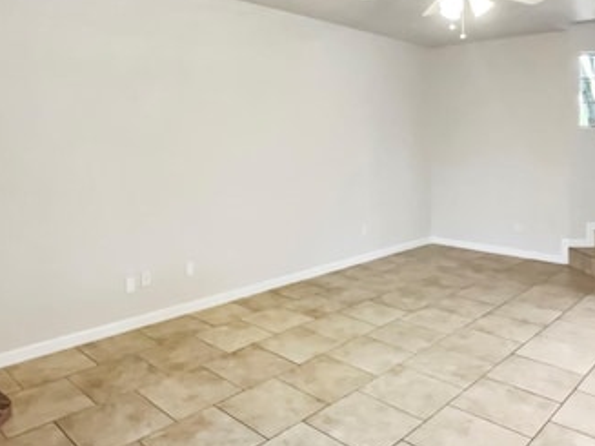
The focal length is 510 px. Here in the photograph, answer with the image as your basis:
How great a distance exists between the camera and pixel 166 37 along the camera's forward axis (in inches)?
157

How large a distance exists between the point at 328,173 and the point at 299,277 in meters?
1.20

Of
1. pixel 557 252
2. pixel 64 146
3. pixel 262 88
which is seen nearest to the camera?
pixel 64 146

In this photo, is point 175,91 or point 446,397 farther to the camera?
point 175,91

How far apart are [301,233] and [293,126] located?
1.11m

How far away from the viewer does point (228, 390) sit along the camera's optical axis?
119 inches

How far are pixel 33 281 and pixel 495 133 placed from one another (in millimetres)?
5524

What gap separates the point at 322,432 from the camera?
258 centimetres

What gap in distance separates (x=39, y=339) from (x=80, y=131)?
146 centimetres

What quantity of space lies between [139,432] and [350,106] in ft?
14.2

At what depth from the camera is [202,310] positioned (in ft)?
14.4

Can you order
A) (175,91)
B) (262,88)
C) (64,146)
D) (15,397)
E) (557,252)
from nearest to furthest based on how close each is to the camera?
(15,397)
(64,146)
(175,91)
(262,88)
(557,252)

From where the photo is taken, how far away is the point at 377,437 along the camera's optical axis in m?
2.54

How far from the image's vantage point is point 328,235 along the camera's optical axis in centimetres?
572

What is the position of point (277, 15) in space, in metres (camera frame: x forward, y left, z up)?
(4.92, 0.20, 1.98)

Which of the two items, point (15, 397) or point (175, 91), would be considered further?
point (175, 91)

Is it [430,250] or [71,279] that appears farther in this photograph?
[430,250]

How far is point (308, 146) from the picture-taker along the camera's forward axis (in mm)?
5358

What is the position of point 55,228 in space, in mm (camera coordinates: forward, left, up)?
(3456, 1669, -42)

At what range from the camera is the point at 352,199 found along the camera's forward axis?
5991mm

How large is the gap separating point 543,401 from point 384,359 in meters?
0.98

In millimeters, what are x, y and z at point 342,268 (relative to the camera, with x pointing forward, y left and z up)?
(5874, -518, -534)

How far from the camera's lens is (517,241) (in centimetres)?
645
